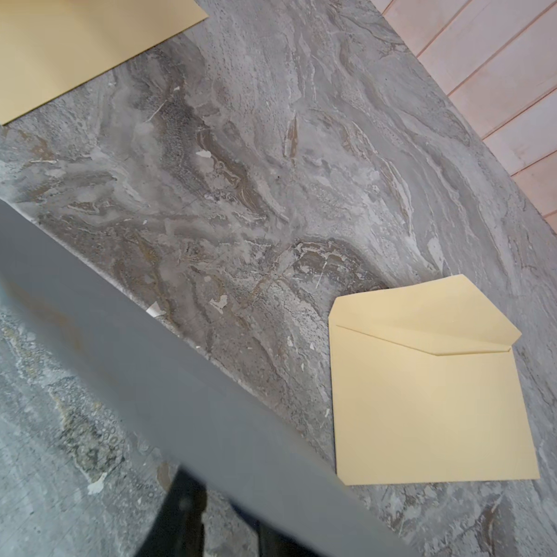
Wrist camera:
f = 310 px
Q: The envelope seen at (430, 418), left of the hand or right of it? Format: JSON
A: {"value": "right"}
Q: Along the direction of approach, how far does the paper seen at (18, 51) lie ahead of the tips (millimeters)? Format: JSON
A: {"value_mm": 212}
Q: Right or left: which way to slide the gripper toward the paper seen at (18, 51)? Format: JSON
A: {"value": "left"}
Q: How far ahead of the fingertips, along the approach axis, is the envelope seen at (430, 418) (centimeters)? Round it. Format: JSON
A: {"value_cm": 12}
